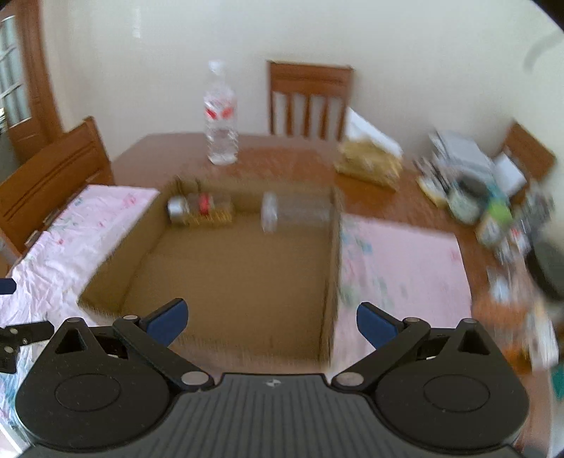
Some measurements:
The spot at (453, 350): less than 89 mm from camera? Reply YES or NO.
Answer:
YES
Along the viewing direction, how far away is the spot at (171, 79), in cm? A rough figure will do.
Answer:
113 cm
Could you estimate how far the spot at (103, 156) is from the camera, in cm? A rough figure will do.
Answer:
58 cm
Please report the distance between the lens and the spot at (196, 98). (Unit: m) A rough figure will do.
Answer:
1.19 m
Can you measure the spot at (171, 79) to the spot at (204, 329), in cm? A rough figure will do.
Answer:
137 cm
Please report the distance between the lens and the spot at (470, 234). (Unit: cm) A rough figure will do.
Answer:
39 cm
